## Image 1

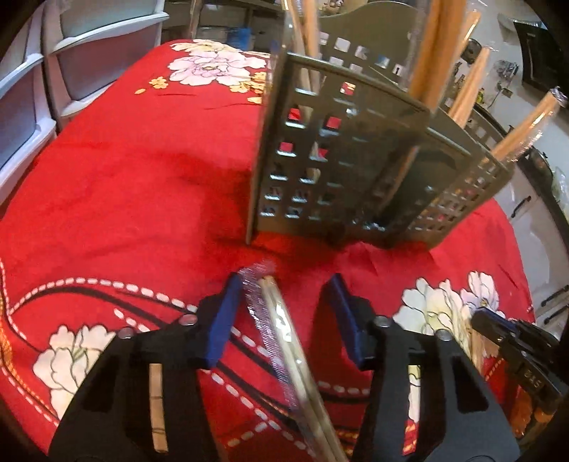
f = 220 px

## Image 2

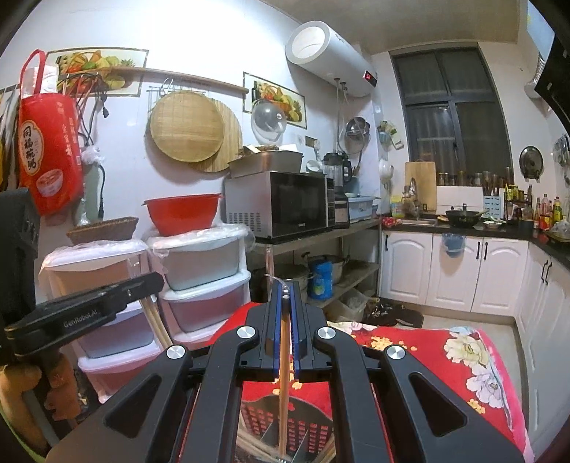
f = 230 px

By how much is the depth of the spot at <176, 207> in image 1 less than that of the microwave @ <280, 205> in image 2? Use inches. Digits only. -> 29.8
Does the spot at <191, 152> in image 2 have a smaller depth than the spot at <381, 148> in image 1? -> no
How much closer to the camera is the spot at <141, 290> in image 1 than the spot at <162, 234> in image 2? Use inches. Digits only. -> 23.6
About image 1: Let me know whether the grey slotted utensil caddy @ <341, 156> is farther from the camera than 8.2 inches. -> no
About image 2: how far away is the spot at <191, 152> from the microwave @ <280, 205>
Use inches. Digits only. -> 18.5
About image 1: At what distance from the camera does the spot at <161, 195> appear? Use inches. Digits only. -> 5.2
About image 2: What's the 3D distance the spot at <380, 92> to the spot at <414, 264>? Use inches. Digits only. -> 70.7
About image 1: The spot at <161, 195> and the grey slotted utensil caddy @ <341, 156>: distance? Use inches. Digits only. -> 4.5
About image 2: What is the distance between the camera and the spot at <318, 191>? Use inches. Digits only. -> 42.2
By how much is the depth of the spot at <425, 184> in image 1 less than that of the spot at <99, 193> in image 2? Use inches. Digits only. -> 21.0
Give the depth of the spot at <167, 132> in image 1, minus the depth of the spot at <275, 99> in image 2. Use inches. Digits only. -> -44.7
